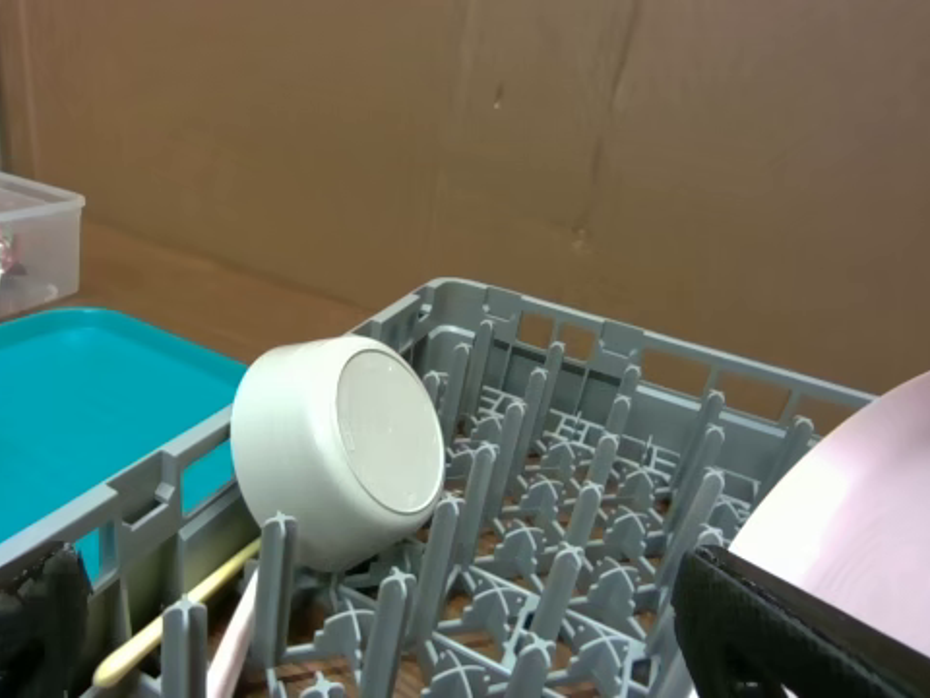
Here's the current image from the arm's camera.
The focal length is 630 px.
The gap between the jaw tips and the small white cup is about 18 cm.
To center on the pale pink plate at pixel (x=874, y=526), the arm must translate right.
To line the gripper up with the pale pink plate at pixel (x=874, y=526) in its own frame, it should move 21 cm right and 11 cm down.
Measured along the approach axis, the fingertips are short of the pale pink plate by 14 cm.
